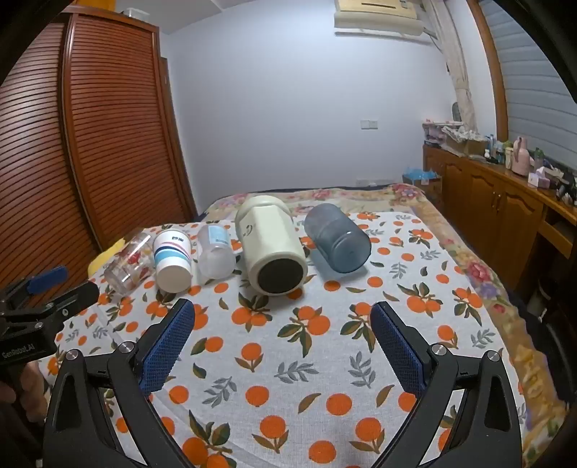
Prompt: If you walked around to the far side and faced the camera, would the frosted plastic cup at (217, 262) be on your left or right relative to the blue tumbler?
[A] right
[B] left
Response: A

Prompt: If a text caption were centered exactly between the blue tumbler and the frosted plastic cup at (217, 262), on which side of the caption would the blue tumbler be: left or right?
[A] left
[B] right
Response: B

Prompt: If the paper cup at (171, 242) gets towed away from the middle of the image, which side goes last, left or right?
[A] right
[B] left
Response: A

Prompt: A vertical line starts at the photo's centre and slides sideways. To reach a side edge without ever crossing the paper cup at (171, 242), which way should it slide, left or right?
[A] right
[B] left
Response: A

